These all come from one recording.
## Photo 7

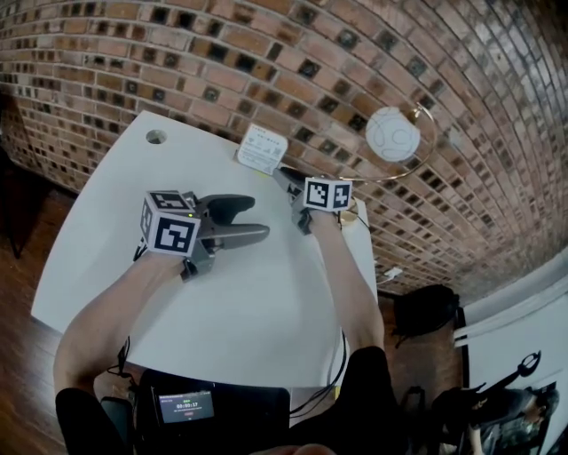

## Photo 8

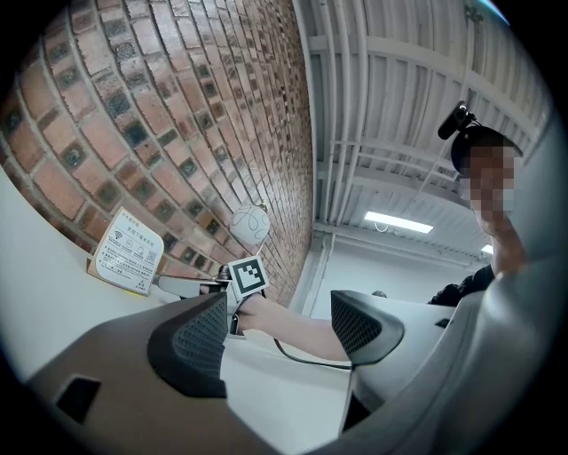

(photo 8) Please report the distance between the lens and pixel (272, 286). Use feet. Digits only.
4.0
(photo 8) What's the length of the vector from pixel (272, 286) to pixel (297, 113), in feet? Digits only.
4.9
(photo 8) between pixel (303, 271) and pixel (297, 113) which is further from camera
pixel (303, 271)
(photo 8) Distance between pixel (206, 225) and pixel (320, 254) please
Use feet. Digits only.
9.9
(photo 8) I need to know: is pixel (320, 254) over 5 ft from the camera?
yes
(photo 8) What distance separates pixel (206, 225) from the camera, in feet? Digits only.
1.3
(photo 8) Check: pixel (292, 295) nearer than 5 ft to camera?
no
